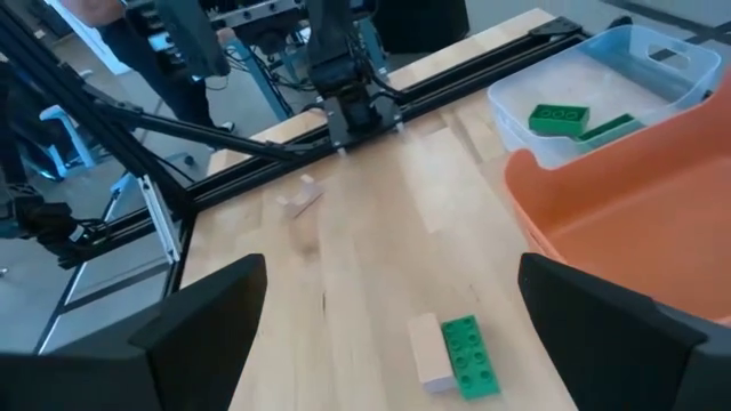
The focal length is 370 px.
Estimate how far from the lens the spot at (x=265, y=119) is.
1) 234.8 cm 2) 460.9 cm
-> 1
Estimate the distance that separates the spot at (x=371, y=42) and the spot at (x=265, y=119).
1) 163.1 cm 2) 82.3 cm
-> 2
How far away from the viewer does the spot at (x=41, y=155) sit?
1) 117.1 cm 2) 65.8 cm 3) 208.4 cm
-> 3
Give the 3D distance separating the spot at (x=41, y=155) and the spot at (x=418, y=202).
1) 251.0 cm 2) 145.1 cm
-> 1
